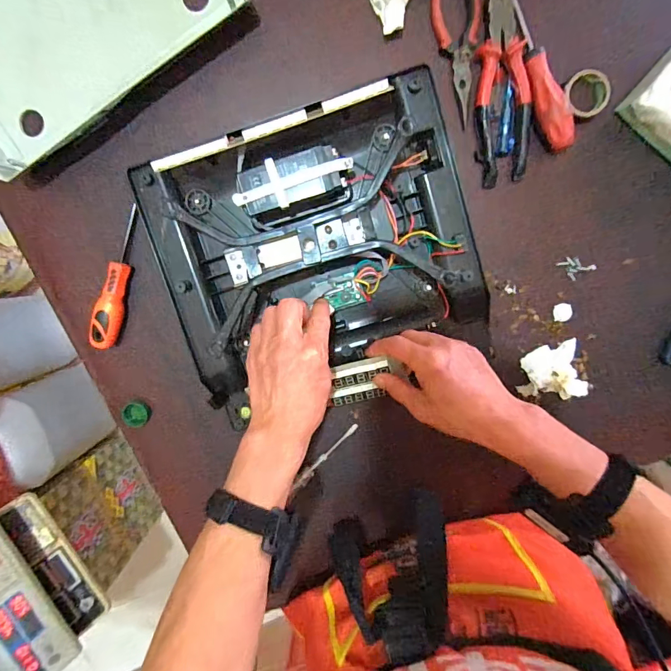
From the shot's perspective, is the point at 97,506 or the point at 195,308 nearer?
the point at 195,308

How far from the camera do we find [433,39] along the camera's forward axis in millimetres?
448

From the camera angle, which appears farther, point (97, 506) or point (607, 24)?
point (97, 506)

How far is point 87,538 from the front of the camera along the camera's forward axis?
1085 mm

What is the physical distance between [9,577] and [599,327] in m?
1.094

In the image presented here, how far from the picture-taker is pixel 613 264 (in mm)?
487

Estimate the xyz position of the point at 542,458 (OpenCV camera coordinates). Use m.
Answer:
(0.168, 0.099, 0.349)

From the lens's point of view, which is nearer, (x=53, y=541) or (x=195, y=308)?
(x=195, y=308)

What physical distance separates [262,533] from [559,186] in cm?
48.1

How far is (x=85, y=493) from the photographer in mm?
1119

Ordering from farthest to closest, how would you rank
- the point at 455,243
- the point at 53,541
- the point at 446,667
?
the point at 53,541
the point at 455,243
the point at 446,667

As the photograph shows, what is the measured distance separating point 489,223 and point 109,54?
482mm

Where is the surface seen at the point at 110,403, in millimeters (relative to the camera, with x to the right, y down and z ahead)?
(-287, 85, 527)

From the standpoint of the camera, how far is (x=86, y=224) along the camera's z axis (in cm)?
50.8

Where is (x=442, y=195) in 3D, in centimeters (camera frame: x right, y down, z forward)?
(11.3, -14.9, 44.1)

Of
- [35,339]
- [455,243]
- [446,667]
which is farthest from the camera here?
[35,339]

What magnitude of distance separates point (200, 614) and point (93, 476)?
1.038 meters

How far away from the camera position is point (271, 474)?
370mm

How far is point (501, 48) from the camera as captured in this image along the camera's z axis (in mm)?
432

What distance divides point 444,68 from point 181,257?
0.360 metres

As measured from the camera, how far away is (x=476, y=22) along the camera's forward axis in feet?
1.428

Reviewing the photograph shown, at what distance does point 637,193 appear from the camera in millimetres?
482

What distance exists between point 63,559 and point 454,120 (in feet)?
3.659
